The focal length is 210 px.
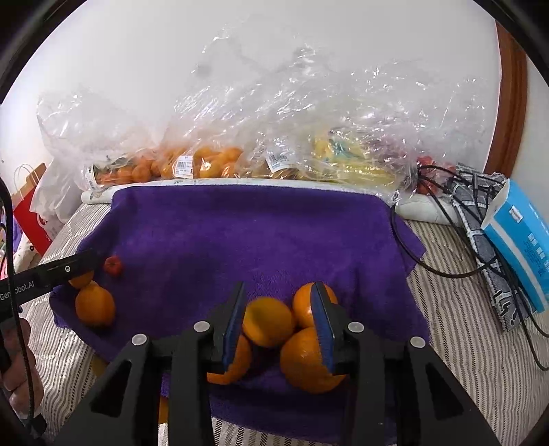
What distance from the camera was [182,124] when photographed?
297 mm

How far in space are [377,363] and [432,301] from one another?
0.471ft

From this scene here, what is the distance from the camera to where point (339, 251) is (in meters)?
0.190

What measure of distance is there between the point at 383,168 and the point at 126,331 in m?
0.299

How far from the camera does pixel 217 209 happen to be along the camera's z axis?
23.7 cm

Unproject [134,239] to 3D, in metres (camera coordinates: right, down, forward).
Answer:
(-0.181, 0.009, 0.223)

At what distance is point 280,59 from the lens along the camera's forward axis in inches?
9.89

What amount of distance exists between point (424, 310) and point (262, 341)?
139mm

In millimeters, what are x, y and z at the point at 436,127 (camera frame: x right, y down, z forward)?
(237, -158, 222)

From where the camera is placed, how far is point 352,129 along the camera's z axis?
23.4cm

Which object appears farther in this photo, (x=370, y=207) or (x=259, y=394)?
(x=370, y=207)

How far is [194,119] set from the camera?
11.38 inches

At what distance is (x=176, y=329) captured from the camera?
145mm

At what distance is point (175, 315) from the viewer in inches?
6.08

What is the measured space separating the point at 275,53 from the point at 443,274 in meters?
0.376

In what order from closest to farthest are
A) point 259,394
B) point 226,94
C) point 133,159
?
point 259,394 < point 226,94 < point 133,159

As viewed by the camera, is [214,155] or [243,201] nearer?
[243,201]
